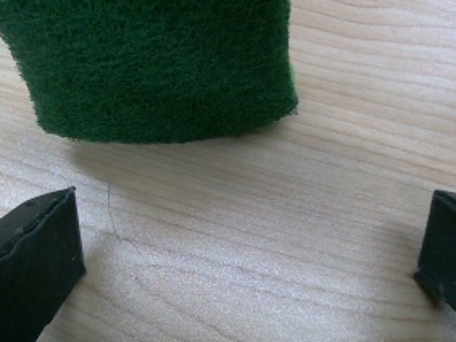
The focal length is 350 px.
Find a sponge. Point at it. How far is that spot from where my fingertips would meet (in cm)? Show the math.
Where the fingertips would meet: at (246, 199), depth: about 11.2 cm
Sponge: at (153, 65), depth: about 8.1 cm
Forward = object depth - fingertip depth = 8.1 - 11.2 = -3.1 cm
Right of the fingertips: about -2.4 cm
Down from the fingertips: about -3.3 cm
Total distance = sqrt(forward^2 + right^2 + down^2) = sqrt((-3.1)^2 + (-2.4)^2 + (-3.3)^2) = 5.1 cm
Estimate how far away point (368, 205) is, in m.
0.103
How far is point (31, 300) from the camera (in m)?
0.065
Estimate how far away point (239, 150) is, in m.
0.112
